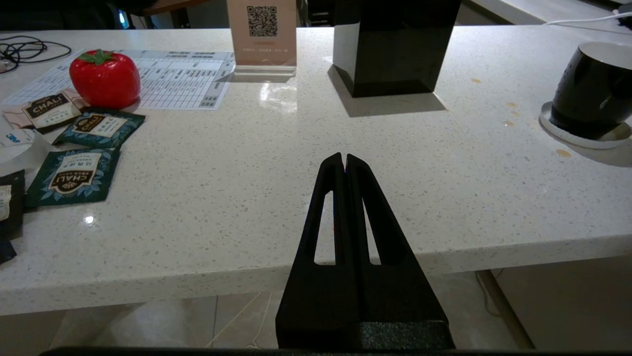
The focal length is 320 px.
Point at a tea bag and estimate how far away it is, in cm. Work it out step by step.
Pixel: (73, 178)
Edge pixels: (33, 180), (113, 173)
Span in pixels = sqrt((113 - 33)^2 + (180 - 173)^2) = 80 px
Physical span ≈ 8.2 cm
Depth = focal length * physical span / span in pixels = 320 * 8.2 / 80 = 32.8 cm
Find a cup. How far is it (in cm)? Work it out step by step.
Pixel: (593, 94)
Edge pixels: (590, 139), (596, 42)
Span in pixels = sqrt((596 - 590)^2 + (139 - 42)^2) = 97 px
Physical span ≈ 12.0 cm
Depth = focal length * physical span / span in pixels = 320 * 12.0 / 97 = 39.6 cm
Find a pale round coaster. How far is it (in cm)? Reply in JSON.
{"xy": [617, 136], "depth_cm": 40.6}
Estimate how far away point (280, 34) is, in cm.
51.4
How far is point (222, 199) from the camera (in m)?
0.32
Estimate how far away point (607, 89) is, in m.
0.36
